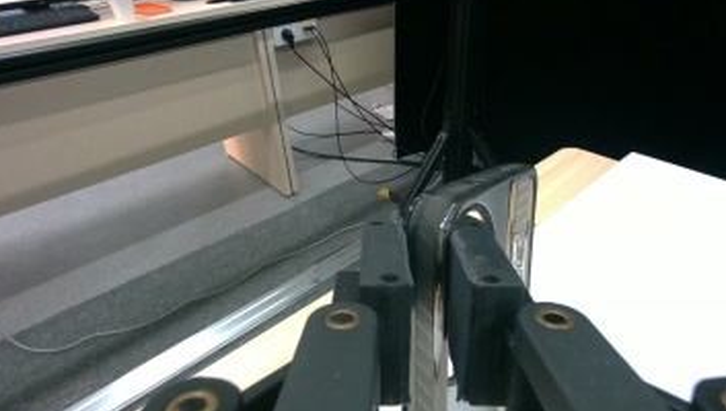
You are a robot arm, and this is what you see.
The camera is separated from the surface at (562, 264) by 45.5 cm.
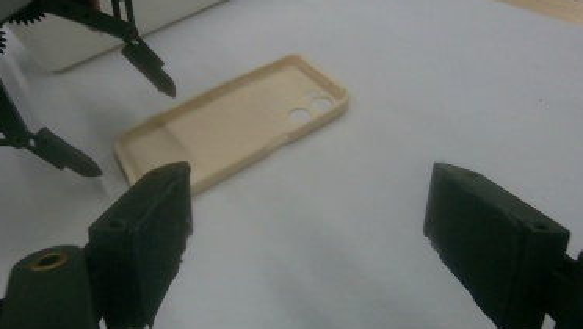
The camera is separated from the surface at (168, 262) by 7.8 cm.
